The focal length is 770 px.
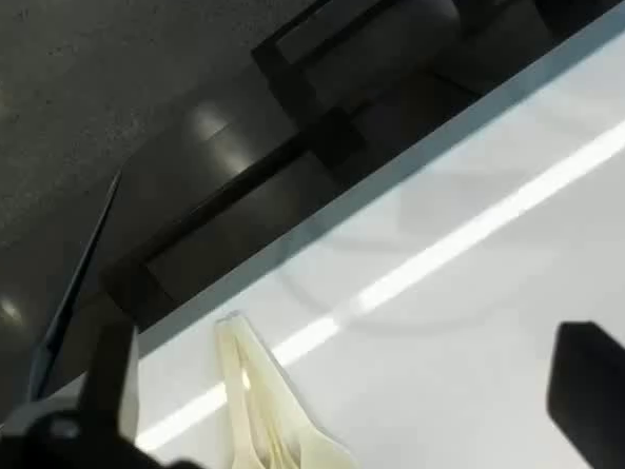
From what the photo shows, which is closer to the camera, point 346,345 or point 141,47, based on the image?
point 346,345

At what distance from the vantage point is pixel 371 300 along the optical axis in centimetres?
47.0

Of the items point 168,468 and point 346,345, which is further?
point 346,345

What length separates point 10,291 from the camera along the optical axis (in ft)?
4.41

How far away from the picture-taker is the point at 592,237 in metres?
0.47

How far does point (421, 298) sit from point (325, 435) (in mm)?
106

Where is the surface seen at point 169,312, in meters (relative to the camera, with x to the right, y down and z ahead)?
(-0.101, 0.055, 0.536)

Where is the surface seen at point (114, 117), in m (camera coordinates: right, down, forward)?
(-0.333, -0.197, 1.271)

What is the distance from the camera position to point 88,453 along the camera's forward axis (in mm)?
105

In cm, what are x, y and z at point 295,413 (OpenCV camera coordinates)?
(-1.1, 11.1, 47.9)

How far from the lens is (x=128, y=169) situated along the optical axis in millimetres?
1300

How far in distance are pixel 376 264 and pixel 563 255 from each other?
10.9 cm

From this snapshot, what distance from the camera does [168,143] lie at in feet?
4.25

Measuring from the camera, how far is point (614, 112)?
45.3 cm

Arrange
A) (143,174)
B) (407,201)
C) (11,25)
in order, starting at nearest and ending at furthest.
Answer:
(407,201) < (11,25) < (143,174)

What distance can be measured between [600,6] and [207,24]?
0.83 m

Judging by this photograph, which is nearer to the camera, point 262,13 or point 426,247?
point 426,247

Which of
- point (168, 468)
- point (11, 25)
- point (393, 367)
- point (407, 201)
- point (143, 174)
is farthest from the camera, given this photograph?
point (143, 174)

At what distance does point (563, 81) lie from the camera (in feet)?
1.46

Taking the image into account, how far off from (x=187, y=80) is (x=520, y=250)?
2.948ft

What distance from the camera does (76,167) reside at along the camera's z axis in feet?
4.23

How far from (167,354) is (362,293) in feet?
0.41

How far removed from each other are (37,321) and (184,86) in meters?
0.51
